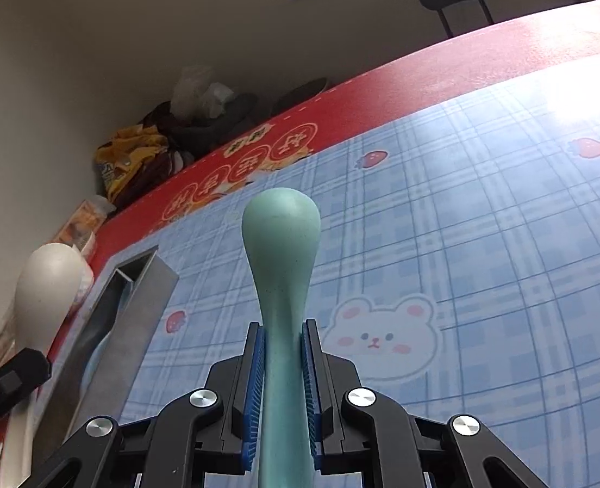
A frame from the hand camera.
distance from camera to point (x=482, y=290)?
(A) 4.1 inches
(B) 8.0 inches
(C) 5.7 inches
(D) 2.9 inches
(C)
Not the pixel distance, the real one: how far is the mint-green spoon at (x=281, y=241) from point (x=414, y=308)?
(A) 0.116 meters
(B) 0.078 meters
(B)
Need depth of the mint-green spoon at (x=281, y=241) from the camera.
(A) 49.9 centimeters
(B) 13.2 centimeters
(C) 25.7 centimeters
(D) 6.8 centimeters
(B)
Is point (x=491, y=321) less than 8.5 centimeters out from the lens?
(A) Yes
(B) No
(B)
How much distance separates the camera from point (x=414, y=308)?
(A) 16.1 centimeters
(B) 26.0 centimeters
(A)
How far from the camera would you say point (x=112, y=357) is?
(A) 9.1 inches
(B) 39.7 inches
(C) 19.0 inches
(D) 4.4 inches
(A)
